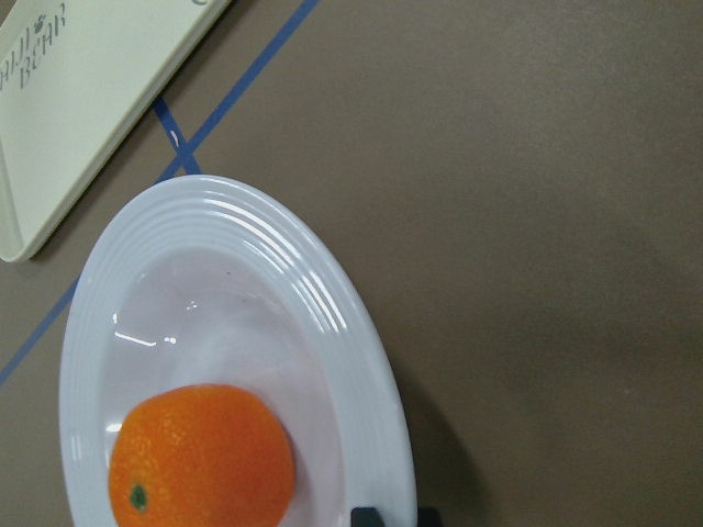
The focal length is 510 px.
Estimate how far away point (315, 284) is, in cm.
15.3
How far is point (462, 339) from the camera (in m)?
0.200
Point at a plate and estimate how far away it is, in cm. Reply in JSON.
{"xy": [209, 286], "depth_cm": 20.9}
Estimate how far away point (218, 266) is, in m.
0.196
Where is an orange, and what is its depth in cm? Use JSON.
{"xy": [201, 458], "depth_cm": 17.2}
